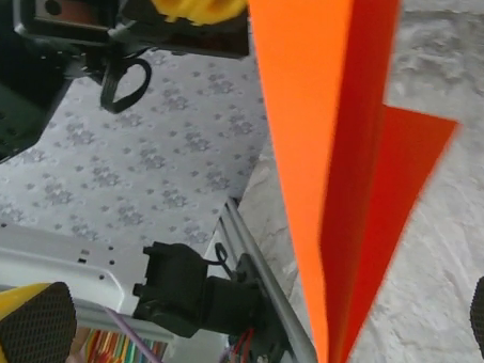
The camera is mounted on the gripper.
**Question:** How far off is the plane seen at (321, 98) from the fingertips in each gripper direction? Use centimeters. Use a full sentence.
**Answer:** The hand-frame displacement from the fingertips to the plane seen at (321, 98) is 1.2 centimeters to the right, 3.6 centimeters up and 3.2 centimeters forward.

